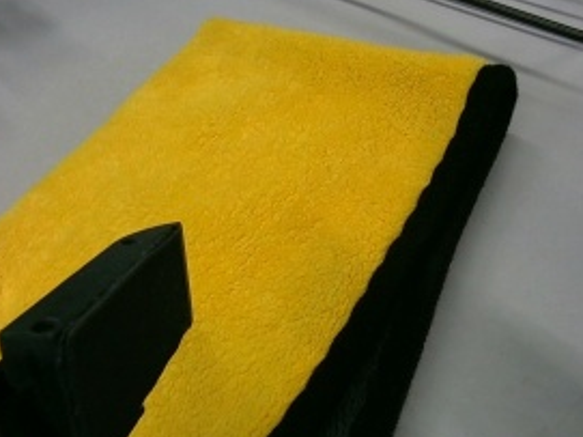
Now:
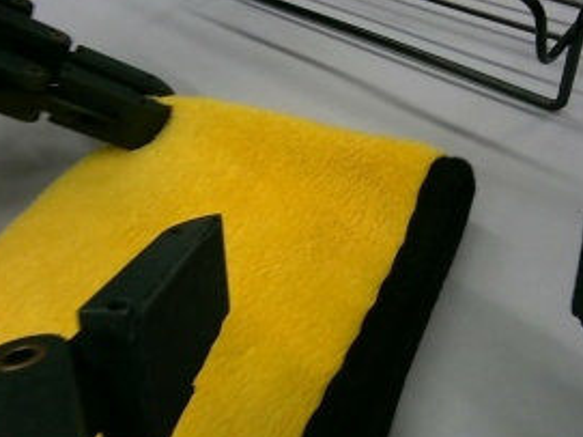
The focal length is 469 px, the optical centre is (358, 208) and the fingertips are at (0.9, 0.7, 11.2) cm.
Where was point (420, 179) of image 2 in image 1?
[469, 83]
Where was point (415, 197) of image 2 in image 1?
[464, 98]
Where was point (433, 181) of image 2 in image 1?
[481, 84]
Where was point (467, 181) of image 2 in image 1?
[511, 86]
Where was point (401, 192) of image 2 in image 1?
[451, 96]
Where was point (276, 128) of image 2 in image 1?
[334, 48]
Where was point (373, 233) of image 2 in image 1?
[425, 132]
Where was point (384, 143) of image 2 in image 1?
[435, 56]
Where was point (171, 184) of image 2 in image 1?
[234, 104]
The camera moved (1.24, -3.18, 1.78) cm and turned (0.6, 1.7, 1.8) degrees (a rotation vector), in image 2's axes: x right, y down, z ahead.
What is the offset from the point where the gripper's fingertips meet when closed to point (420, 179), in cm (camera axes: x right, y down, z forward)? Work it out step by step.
Match in image 1: (469, 83)
Lens distortion: small
Without the rotation = (469, 83) rotated by (-0.6, -1.7, -1.8) degrees = (450, 86)
Parallax in y = 86 - 179 = -93 px
Pixels from centre = 86 - 208 = -122 px
Depth = (focal length * move down - pixels from centre * move ahead) / parallax = (469 * (-3.18) - (-122) * 1.78) / (-93) = (-1491.42 - (-217.16)) / (-93) = -1274.26 / (-93) = 13.7 cm
Right of the camera = (x - centre x) * depth / focal length = (420 - 358) * 13.7 / 469 = 1.8 cm
Down from the camera = (y - centre y) * depth / focal length = (179 - 208) * 13.7 / 469 = -0.8 cm
From the fingertips = (right, down, depth) - fingertips = (1.8, -0.8, 13.7) - (0.9, 0.7, 11.2) = (0.9, -1.5, 2.5) cm
Would closing now pinch that exact spot? no
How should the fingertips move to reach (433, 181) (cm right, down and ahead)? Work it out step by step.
Match in image 1: (481, 84)
Lens distortion: small
Without the rotation = (481, 84) rotated by (-0.6, -1.7, -1.8) degrees = (462, 87)
Parallax in y = 87 - 181 = -94 px
Pixels from centre = 87 - 208 = -121 px
Depth = (focal length * move down - pixels from centre * move ahead) / parallax = (469 * (-3.18) - (-121) * 1.78) / (-94) = (-1491.42 - (-215.38)) / (-94) = -1276.04 / (-94) = 13.6 cm
Right of the camera = (x - centre x) * depth / focal length = (433 - 358) * 13.6 / 469 = 2.2 cm
Down from the camera = (y - centre y) * depth / focal length = (181 - 208) * 13.6 / 469 = -0.8 cm
From the fingertips = (right, down, depth) - fingertips = (2.2, -0.8, 13.6) - (0.9, 0.7, 11.2) = (1.3, -1.5, 2.4) cm
Would closing now pinch that exact spot? no
